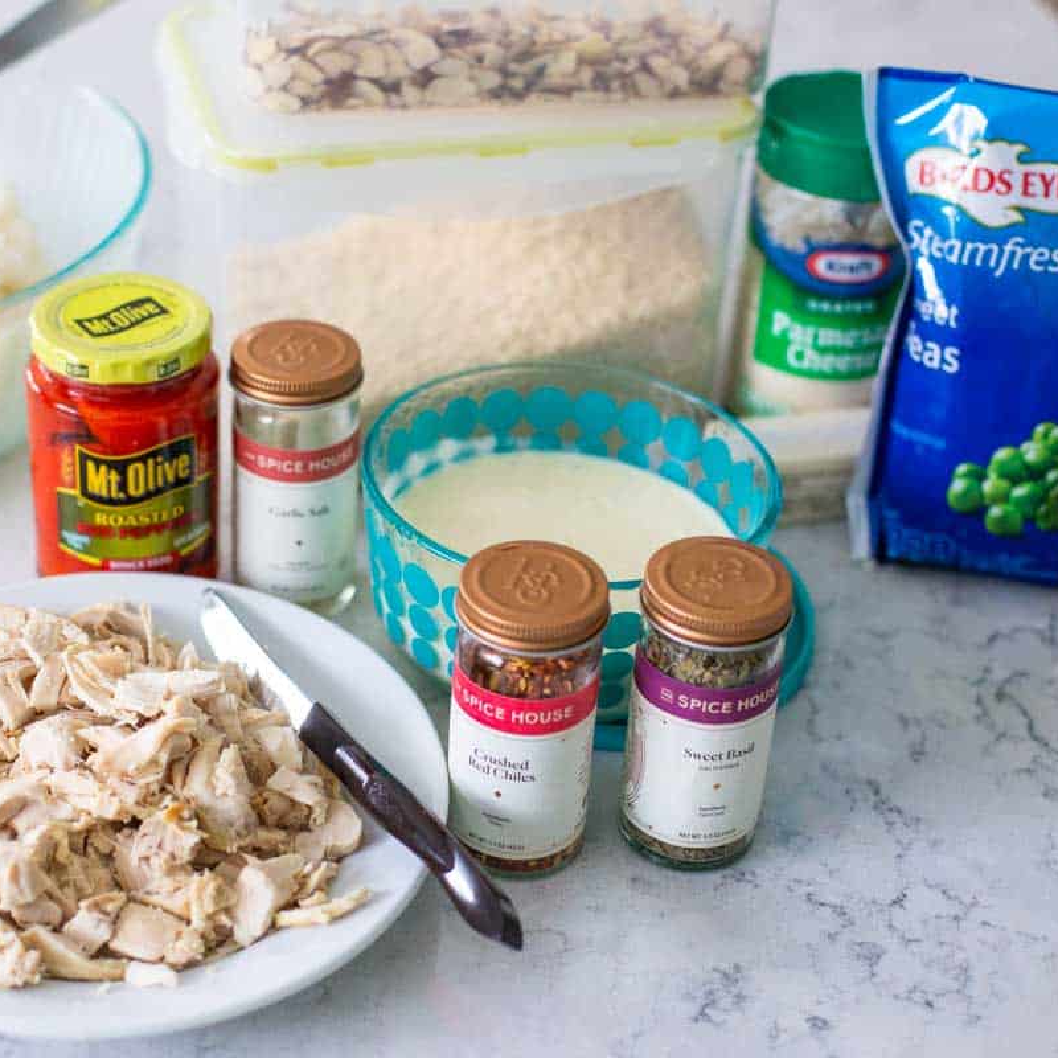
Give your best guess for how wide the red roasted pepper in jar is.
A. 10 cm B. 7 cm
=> B. 7 cm
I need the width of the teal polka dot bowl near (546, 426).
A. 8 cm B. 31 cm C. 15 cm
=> C. 15 cm
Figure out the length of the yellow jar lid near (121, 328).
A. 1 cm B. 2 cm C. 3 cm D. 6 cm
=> D. 6 cm
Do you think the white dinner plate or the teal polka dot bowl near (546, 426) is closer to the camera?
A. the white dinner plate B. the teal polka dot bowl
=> A. the white dinner plate
